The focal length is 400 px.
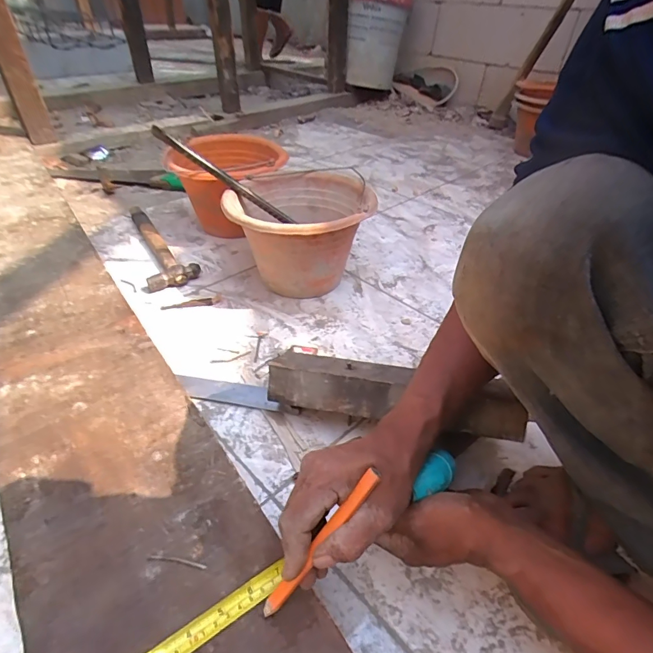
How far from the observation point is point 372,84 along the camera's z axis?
5.874 feet

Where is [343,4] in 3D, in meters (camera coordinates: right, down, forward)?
(0.062, -1.203, 1.493)

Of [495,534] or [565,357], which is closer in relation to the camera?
[565,357]

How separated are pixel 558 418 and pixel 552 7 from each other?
5.923 ft

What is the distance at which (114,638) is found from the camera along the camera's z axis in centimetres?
29.7

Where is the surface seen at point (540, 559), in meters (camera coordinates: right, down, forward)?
(0.154, 0.168, 0.288)

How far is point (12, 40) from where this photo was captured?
3.530ft

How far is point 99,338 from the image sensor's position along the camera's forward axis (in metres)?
0.540

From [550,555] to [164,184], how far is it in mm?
1139

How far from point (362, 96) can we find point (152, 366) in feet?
5.550

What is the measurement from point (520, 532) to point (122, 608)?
0.313 meters

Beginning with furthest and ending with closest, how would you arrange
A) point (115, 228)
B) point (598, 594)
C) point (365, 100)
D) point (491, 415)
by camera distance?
point (365, 100) → point (115, 228) → point (491, 415) → point (598, 594)

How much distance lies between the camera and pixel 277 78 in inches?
83.04

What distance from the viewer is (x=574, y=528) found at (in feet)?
1.260

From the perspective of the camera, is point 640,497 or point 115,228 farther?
point 115,228

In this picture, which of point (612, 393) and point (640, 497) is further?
point (640, 497)

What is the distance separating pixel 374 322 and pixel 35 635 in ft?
1.770

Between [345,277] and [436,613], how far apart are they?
1.799 feet

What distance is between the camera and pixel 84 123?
165.1cm

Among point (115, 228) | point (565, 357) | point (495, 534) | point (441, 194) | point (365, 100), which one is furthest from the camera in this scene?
point (365, 100)

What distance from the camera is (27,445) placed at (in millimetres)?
413

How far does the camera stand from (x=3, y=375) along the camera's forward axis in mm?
480

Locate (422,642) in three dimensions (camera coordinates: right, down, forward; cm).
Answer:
(8.4, 27.5, 34.8)
